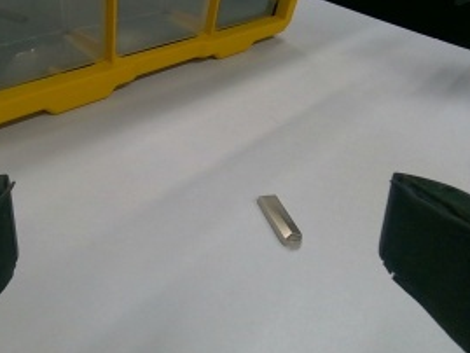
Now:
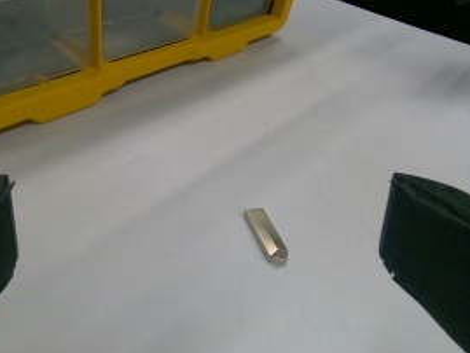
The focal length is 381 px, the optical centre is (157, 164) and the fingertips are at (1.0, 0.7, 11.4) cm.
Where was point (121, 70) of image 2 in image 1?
[132, 65]
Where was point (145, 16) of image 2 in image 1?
[154, 15]
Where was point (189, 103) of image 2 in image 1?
[199, 98]
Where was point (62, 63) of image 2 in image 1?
[75, 57]
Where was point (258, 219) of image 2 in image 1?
[271, 205]
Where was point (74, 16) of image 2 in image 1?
[86, 12]
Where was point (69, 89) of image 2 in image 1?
[83, 81]
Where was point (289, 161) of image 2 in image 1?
[298, 152]
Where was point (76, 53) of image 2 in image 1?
[89, 47]
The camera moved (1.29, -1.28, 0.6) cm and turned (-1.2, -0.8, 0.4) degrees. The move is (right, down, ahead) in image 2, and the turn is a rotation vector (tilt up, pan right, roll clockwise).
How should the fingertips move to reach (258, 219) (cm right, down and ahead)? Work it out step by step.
Same point in image 1: (271, 205)
Lens distortion: small
Without the rotation = (271, 205) rotated by (1.2, 0.8, -0.4) degrees = (277, 196)
Disparity in y = 196 - 219 = -23 px
Pixels from centre = 196 - 164 = 32 px
Depth = (focal length × move down - pixels from centre × move ahead) / disparity = (381 × (-1.28) - 32 × 0.6) / (-23) = (-487.68 - 19.2) / (-23) = -506.88 / (-23) = 22.0 cm
Right of the camera = (x - centre x) × depth / focal length = (258 - 157) × 22.0 / 381 = 5.8 cm
Down from the camera = (y - centre y) × depth / focal length = (219 - 164) × 22.0 / 381 = 3.2 cm
Offset = (right, down, depth) - fingertips = (5.8, 3.2, 22.0) - (1.0, 0.7, 11.4) = (4.8, 2.5, 10.6) cm
If I closed now, would that point be between the fingertips? no
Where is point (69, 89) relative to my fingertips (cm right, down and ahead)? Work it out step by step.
Same point in image 1: (83, 81)
Lens distortion: small
Without the rotation = (83, 81) rotated by (1.2, 0.8, -0.4) degrees = (88, 73)
Disparity in x = 88 - 69 = 19 px
Pixels from centre = 88 - 157 = -69 px
Depth = (focal length × move right - pixels from centre × move ahead) / disparity = (381 × 1.29 - (-69) × 0.6) / 19 = (491.49 - (-41.4)) / 19 = 532.89 / 19 = 28.0 cm
Right of the camera = (x - centre x) × depth / focal length = (69 - 157) × 28.0 / 381 = -6.5 cm
Down from the camera = (y - centre y) × depth / focal length = (89 - 164) × 28.0 / 381 = -5.5 cm
Offset = (right, down, depth) - fingertips = (-6.5, -5.5, 28.0) - (1.0, 0.7, 11.4) = (-7.5, -6.2, 16.6) cm
If I closed now, would that point be between the fingertips? no
